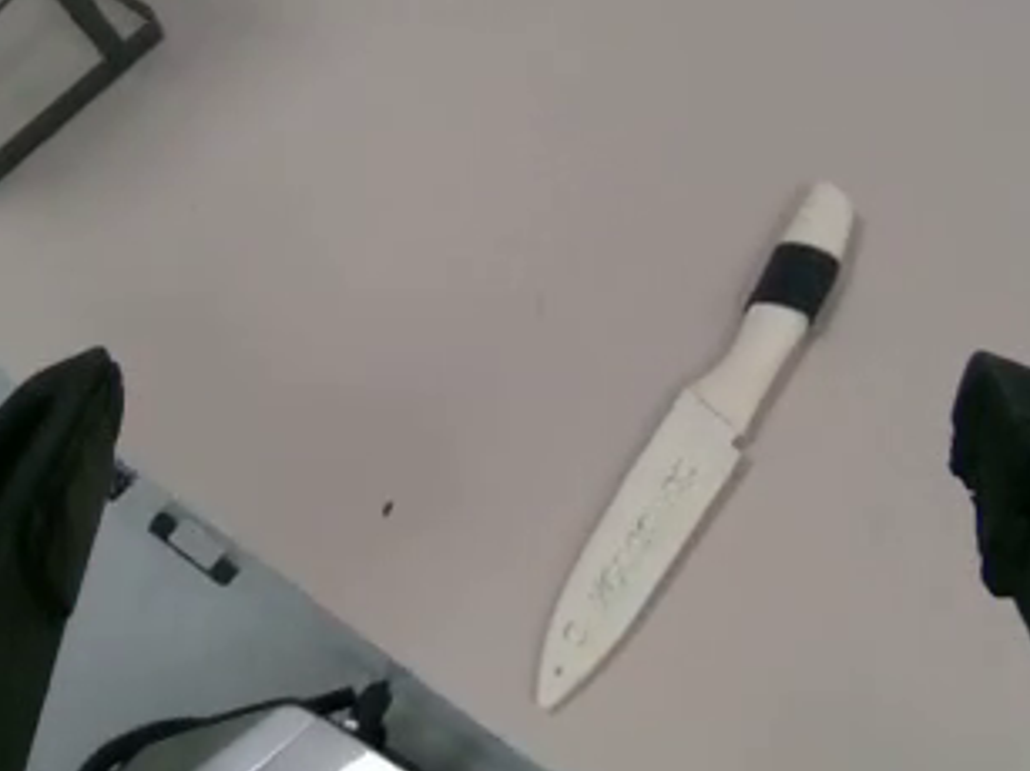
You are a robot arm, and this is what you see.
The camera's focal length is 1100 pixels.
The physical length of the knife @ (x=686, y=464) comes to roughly 19cm.
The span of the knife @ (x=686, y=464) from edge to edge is 3cm.
